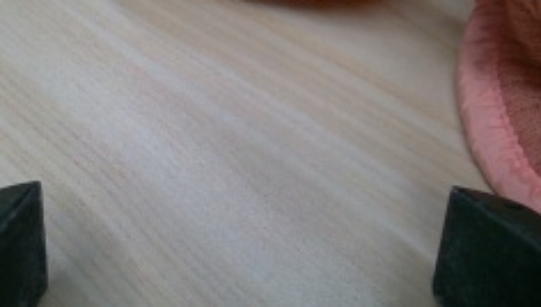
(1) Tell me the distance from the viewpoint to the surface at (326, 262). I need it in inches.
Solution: 4.2
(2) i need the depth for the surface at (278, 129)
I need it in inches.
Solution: 4.8
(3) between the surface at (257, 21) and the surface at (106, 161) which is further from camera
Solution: surface at (257, 21)
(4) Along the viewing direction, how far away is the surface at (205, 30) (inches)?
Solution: 5.3
